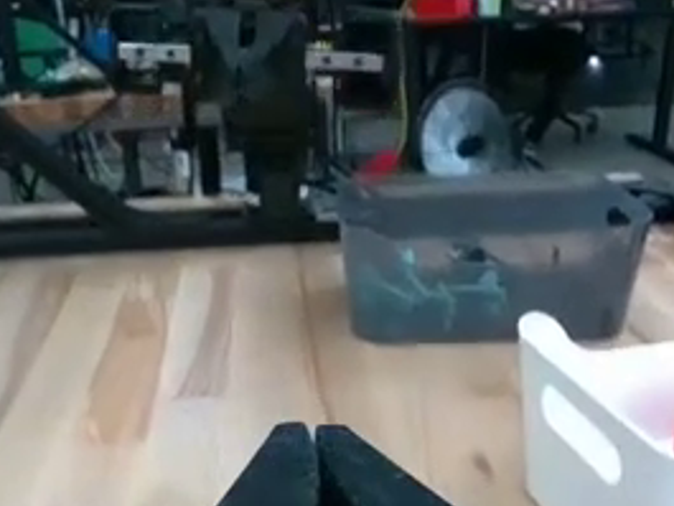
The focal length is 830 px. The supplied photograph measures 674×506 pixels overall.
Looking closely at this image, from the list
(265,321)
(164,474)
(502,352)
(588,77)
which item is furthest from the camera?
(588,77)

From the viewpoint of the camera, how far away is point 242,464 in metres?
0.415

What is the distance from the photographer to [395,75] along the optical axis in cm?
57.7

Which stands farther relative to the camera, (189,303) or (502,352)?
(189,303)

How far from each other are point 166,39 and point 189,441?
26.9 centimetres

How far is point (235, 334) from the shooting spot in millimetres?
570

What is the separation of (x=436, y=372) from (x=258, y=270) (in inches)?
8.89

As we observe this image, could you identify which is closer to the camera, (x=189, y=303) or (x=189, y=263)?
(x=189, y=303)

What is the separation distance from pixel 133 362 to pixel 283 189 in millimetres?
274

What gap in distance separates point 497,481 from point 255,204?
431 millimetres

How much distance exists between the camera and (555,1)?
3.632m

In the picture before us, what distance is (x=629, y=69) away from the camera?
4037 millimetres

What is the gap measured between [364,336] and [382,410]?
0.305ft

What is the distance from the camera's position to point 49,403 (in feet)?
1.563

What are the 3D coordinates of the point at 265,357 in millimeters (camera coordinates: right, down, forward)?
(-47, 68, 534)

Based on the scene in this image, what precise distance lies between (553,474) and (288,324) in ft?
0.852

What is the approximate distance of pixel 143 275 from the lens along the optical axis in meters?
0.688

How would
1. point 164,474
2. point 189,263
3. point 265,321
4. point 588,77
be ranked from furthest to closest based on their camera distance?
point 588,77 > point 189,263 > point 265,321 > point 164,474

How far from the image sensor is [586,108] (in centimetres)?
403.4

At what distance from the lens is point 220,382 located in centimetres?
50.2

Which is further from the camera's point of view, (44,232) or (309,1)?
(44,232)

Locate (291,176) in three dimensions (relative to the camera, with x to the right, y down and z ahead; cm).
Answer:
(-4.3, -6.7, 75.5)

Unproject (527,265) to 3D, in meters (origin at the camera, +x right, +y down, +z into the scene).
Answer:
(0.117, 0.009, 0.533)
